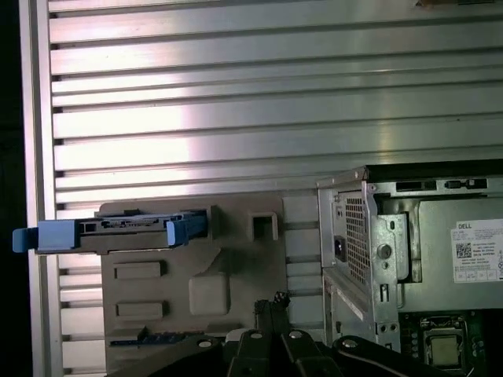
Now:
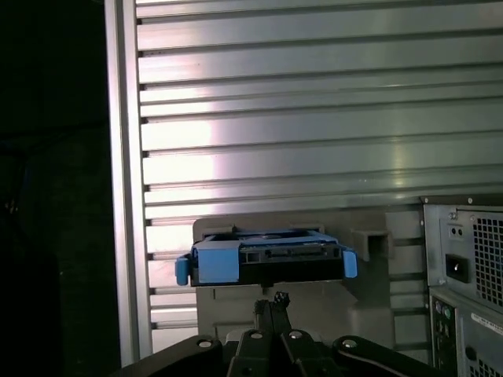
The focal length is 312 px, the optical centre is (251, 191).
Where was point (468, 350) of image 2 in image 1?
[337, 324]
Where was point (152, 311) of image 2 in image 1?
[62, 291]
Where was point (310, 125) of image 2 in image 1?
[212, 114]
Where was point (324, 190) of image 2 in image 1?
[225, 176]
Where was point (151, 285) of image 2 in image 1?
[61, 266]
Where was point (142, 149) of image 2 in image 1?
[54, 137]
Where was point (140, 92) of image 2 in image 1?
[52, 83]
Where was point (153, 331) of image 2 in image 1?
[62, 310]
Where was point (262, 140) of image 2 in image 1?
[167, 128]
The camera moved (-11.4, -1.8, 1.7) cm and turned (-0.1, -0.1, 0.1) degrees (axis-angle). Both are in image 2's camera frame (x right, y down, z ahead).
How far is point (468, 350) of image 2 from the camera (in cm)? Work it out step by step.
Match in image 1: (337, 324)
Lens distortion: small
Corrected for the turn = (337, 324) rotated by (0.1, 0.1, -0.1) degrees = (338, 323)
Parallax in x = 338 - 468 = -130 px
Pixels from centre = 338 - 251 = 87 px
Depth = (focal length * move right - pixels from centre * move ahead) / parallax = (312 * (-11.4) - 87 * 1.7) / (-130) = (-3556.8 - 147.9) / (-130) = -3704.7 / (-130) = 28.5 cm
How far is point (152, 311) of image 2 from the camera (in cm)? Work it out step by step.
Match in image 1: (62, 291)
Lens distortion: small
Corrected for the turn = (62, 291) rotated by (0.1, 0.1, -0.1) degrees = (63, 291)
Parallax in x = 63 - 152 = -89 px
Pixels from centre = 63 - 251 = -188 px
Depth = (focal length * move right - pixels from centre * move ahead) / parallax = (312 * (-11.4) - (-188) * 1.7) / (-89) = (-3556.8 - (-319.6)) / (-89) = -3237.2 / (-89) = 36.4 cm
